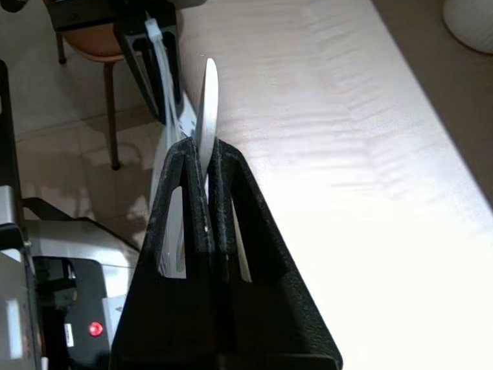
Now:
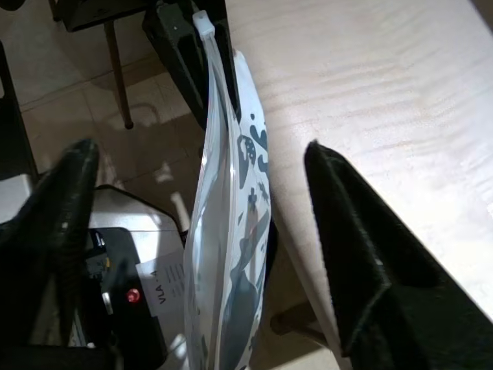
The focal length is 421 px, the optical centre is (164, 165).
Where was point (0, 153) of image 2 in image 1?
out of view
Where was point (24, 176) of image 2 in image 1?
[7, 188]
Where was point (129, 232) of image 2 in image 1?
[100, 265]
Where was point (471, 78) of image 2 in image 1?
[410, 137]
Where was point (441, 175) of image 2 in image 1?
[378, 215]
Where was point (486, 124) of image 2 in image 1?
[420, 177]
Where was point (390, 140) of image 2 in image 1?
[336, 180]
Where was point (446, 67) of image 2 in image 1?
[389, 125]
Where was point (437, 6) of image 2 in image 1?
[386, 75]
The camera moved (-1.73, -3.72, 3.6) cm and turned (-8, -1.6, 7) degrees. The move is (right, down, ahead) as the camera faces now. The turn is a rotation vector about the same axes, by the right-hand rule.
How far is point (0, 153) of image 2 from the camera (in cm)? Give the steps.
Same point in image 1: out of view, so can't triangulate
Depth by eye ≈ 52.7 cm
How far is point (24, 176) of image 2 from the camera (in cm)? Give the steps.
Same point in image 1: (7, 188)
Lens distortion: small
Corrected for the turn = (7, 188) rotated by (8, 1.6, -7) degrees = (21, 147)
Shift in y = 147 - 176 = -29 px
Pixels from centre = 147 - 165 = -18 px
Depth = (focal length * move down - pixels from centre * move ahead) / shift = (421 * (-3.72) - (-18) * 3.6) / (-29) = (-1566.12 - (-64.8)) / (-29) = -1501.32 / (-29) = 51.8 cm
